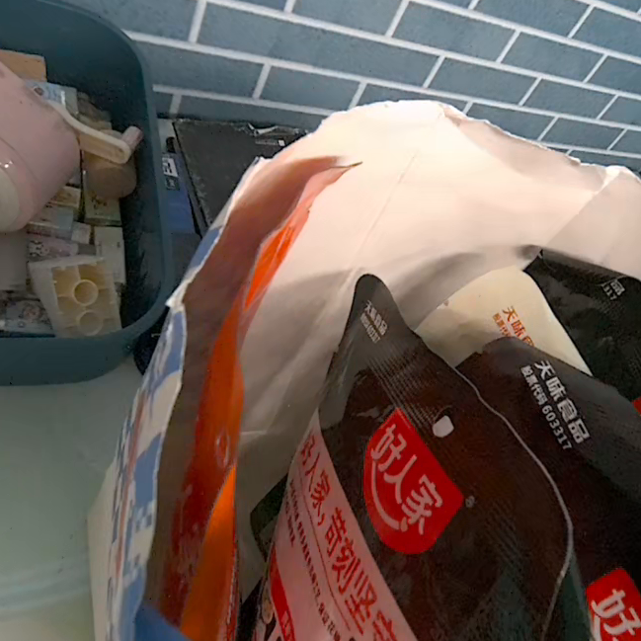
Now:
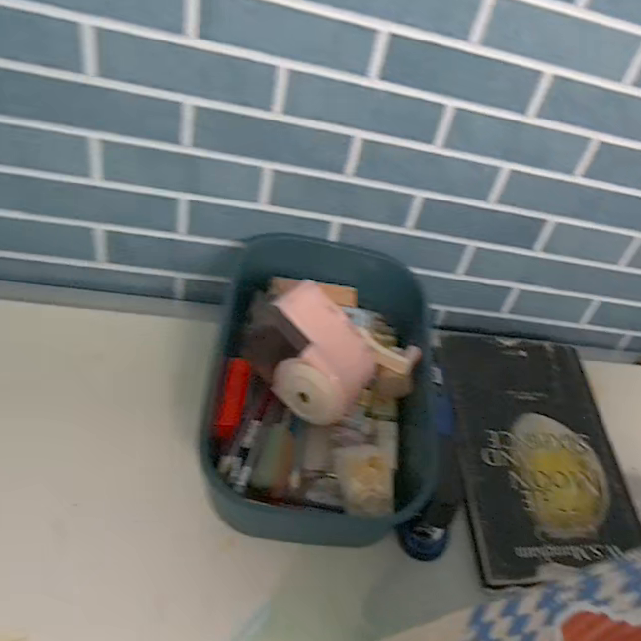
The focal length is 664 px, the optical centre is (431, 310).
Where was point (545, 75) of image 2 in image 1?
out of view
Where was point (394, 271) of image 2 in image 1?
[97, 32]
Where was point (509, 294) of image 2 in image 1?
[259, 73]
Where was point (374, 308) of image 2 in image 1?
[75, 85]
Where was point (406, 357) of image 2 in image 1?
[124, 141]
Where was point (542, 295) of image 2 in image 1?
[299, 75]
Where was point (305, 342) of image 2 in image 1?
out of view
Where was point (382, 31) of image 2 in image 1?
out of view
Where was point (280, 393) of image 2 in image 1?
out of view
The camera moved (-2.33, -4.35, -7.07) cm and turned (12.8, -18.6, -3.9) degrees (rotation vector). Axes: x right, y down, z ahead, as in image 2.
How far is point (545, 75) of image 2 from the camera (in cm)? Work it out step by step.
Match in image 1: out of view, so can't triangulate
Depth by eye: about 49.2 cm
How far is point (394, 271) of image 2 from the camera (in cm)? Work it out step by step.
Match in image 1: (97, 32)
Lens distortion: small, but non-square pixels can throw off triangulation
Depth by eye: about 59.2 cm
